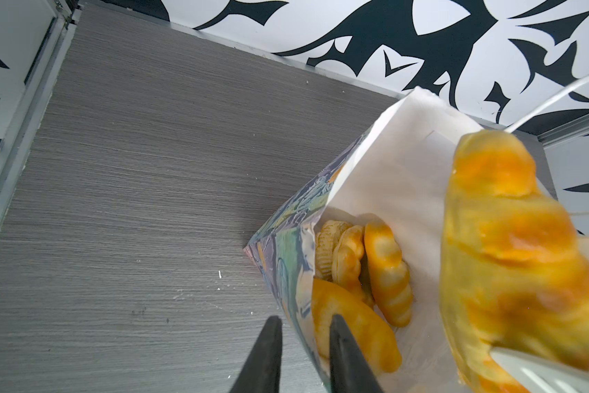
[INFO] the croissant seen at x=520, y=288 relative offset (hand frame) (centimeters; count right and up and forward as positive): [+9.6, +1.2, +1.0]
